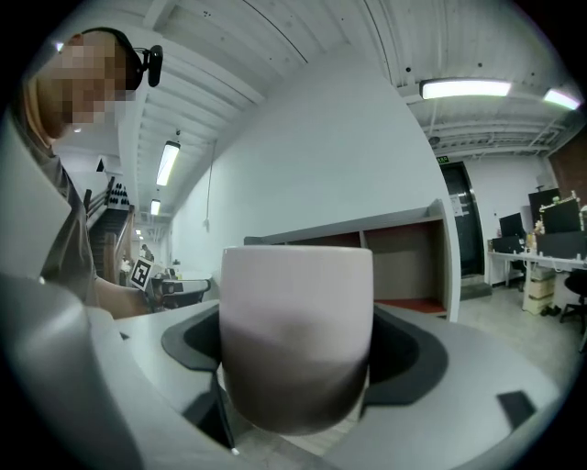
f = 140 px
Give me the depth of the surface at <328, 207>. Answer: 0.627 meters
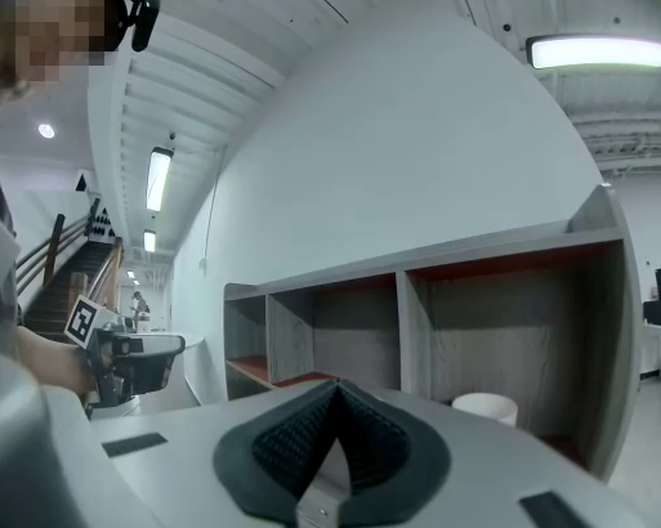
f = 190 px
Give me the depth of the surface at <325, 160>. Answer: 0.587 meters
